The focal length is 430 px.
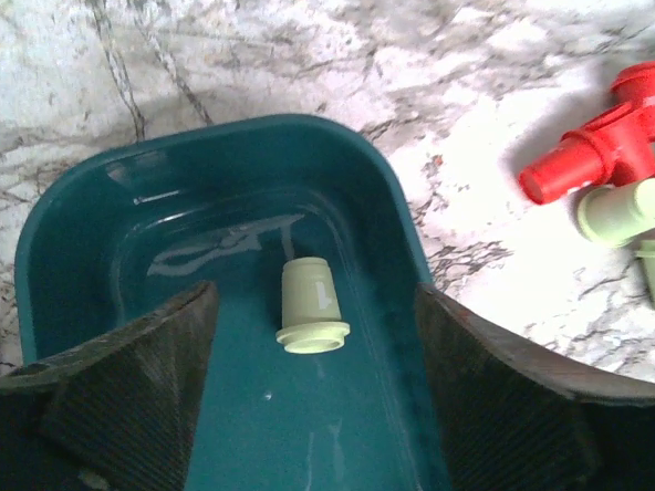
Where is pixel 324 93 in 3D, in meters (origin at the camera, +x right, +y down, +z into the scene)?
(-0.002, -0.095, 0.269)

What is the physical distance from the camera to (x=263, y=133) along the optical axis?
0.19m

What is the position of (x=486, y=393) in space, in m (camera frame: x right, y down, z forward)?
(0.031, 0.029, 0.084)

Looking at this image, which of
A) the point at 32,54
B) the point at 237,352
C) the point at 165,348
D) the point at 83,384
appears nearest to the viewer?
the point at 83,384

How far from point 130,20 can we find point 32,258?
0.18 metres

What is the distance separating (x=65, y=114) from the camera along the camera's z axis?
0.825 ft

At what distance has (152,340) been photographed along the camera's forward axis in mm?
96

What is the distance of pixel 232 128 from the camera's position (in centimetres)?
18.9

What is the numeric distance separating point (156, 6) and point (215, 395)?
242 mm

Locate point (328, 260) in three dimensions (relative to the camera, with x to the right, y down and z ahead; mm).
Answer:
(0, 8, 242)

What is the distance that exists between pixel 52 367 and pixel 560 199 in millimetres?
276

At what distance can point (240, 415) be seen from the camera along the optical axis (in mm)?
224

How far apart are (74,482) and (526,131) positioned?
28.8cm

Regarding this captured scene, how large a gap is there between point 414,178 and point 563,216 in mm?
95

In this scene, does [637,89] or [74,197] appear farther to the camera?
[637,89]

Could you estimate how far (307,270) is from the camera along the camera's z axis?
212 millimetres

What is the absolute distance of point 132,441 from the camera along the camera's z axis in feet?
0.28

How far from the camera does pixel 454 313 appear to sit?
11.0 cm

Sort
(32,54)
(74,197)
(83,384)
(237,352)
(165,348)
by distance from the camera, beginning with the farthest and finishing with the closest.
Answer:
1. (32,54)
2. (237,352)
3. (74,197)
4. (165,348)
5. (83,384)

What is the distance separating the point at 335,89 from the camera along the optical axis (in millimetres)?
270

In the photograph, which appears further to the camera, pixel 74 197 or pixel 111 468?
pixel 74 197

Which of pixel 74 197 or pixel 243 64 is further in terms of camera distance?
pixel 243 64

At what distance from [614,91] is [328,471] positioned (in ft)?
0.94
